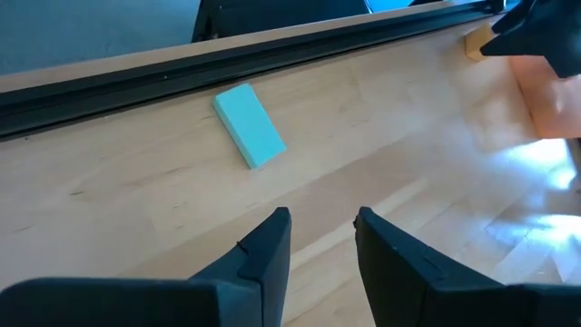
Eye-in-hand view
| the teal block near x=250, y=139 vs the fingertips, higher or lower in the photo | Higher. |
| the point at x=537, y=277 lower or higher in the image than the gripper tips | Lower. |
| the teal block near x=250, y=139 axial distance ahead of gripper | 12.1 cm. |
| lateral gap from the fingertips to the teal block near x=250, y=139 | Left 4.3 cm. |
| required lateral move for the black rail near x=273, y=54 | Left. |
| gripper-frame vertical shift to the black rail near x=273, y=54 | Up 5.9 cm. |
